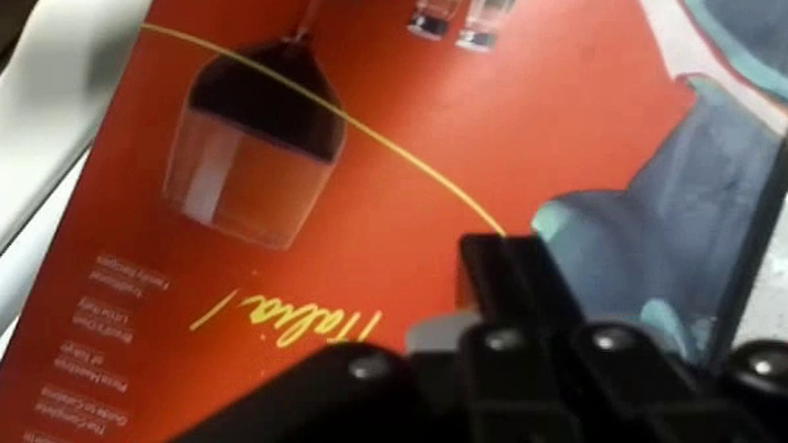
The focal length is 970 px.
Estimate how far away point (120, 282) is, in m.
0.353
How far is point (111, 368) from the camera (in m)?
0.354
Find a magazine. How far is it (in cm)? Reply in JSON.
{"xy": [447, 58], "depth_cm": 36.1}
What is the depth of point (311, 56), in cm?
36.3
